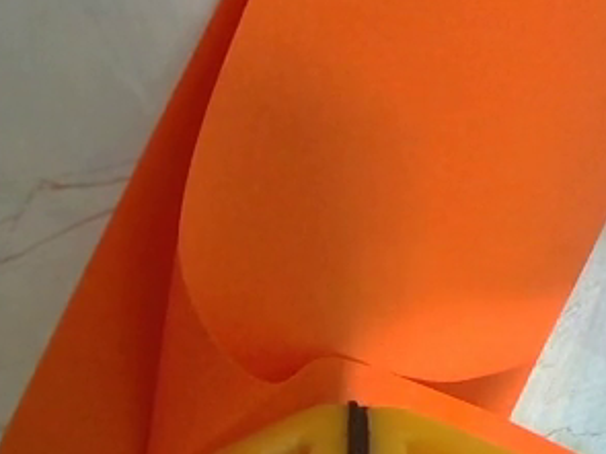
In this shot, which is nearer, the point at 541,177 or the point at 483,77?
the point at 483,77

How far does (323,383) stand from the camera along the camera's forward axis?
9.1cm

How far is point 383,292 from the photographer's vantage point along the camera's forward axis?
93 millimetres

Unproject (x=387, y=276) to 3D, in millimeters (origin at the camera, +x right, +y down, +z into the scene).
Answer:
(10, 6, 93)

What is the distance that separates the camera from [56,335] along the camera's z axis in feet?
0.203

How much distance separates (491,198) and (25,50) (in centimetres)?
6.9

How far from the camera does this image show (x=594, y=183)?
0.129m

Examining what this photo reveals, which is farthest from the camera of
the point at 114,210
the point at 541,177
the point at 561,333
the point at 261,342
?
the point at 561,333

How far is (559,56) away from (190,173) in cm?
6.2

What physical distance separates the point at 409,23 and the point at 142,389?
0.140 feet

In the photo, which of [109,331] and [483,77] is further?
[483,77]

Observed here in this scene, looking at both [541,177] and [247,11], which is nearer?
[247,11]

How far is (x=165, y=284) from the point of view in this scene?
69 mm

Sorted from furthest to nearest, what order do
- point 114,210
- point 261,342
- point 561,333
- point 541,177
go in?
point 561,333
point 541,177
point 261,342
point 114,210

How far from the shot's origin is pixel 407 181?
8.9cm

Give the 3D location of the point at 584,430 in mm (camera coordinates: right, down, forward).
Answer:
(66, 47, 189)

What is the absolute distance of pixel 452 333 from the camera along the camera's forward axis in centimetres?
11.0

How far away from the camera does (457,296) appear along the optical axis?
107 mm

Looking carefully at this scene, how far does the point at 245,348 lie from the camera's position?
80 millimetres

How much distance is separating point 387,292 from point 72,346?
4.1cm

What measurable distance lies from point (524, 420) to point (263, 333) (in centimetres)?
8.7

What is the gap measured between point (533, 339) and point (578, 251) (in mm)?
16

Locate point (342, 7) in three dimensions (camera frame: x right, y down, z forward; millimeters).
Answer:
(4, -20, 72)
